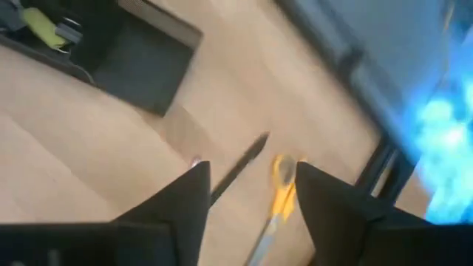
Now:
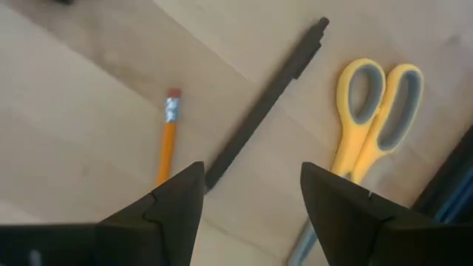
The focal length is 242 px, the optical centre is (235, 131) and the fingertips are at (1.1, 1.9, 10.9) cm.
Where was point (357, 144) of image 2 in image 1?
[283, 197]
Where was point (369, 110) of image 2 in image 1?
[289, 178]
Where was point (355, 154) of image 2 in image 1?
[281, 203]
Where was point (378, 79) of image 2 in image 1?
[293, 163]
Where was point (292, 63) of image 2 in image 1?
[251, 152]
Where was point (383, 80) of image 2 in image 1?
[295, 164]
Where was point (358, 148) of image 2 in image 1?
[283, 200]
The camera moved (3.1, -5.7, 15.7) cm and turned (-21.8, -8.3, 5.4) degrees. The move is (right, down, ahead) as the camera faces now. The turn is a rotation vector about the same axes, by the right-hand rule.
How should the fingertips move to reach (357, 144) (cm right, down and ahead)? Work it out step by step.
In image 1: (283, 197)
Lens distortion: small
With the camera's turn undone = (283, 197) rotated by (21.8, 8.3, -5.4) degrees = (321, 97)
Disparity in y = 97 - 144 = -47 px
Pixels from centre = 97 - 131 = -34 px
Depth = (focal length * move down - pixels from centre * move ahead) / disparity = (242 * (-5.7) - (-34) * 15.7) / (-47) = (-1379.4 - (-533.8)) / (-47) = -845.6 / (-47) = 18.0 cm
Right of the camera = (x - centre x) * depth / focal length = (357 - 235) * 18.0 / 242 = 9.1 cm
Down from the camera = (y - centre y) * depth / focal length = (144 - 131) * 18.0 / 242 = 1.0 cm
From the fingertips = (right, down, depth) - fingertips = (9.1, 1.0, 18.0) - (1.1, 1.9, 10.9) = (8.0, -0.9, 7.1) cm
Between the fingers? no
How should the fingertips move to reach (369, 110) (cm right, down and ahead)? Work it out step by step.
In image 1: (289, 178)
Lens distortion: small
With the camera's turn undone = (289, 178) rotated by (21.8, 8.3, -5.4) degrees = (328, 77)
Disparity in x = 328 - 369 = -41 px
Pixels from centre = 328 - 235 = 93 px
Depth = (focal length * move right - pixels from centre * move ahead) / disparity = (242 * 3.1 - 93 * 15.7) / (-41) = (750.2 - 1460.1) / (-41) = -709.9 / (-41) = 17.3 cm
Right of the camera = (x - centre x) * depth / focal length = (369 - 235) * 17.3 / 242 = 9.6 cm
Down from the camera = (y - centre y) * depth / focal length = (110 - 131) * 17.3 / 242 = -1.5 cm
From the fingertips = (right, down, depth) - fingertips = (9.6, -1.5, 17.3) - (1.1, 1.9, 10.9) = (8.5, -3.4, 6.4) cm
Between the fingers? no
